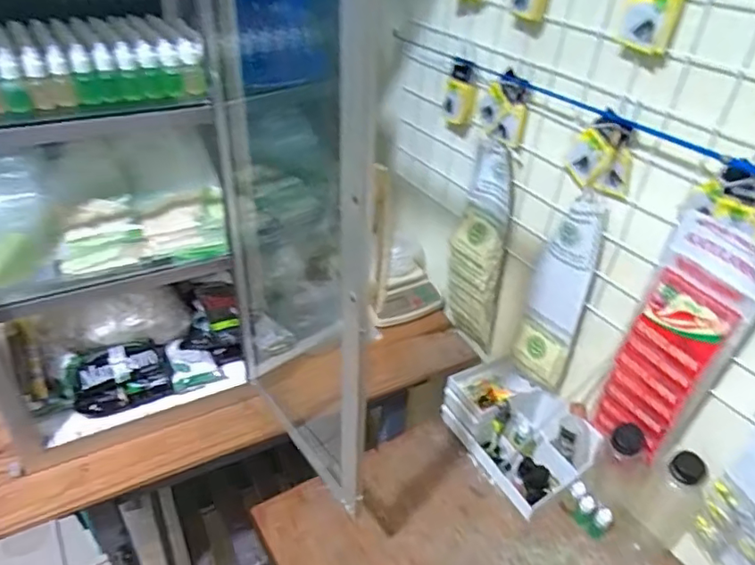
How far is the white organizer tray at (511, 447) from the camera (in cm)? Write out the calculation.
Endpoints: (466, 369), (569, 485)
Real size ≈ 25.3 cm
Size in pixels = √((569 − 466)² + (485 − 369)²) = 155 px
Focal length ≈ 560 px
Distance = focal length × real size / size in pixels = 560 × 25.3 / 155 = 91.4 cm
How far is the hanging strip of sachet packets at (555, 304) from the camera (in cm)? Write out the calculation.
Endpoints: (589, 191), (533, 380)
Real size ≈ 29.2 cm
Size in pixels = √((589 − 533)² + (380 − 191)²) = 197 px
Distance = focal length × real size / size in pixels = 560 × 29.2 / 197 = 83.0 cm
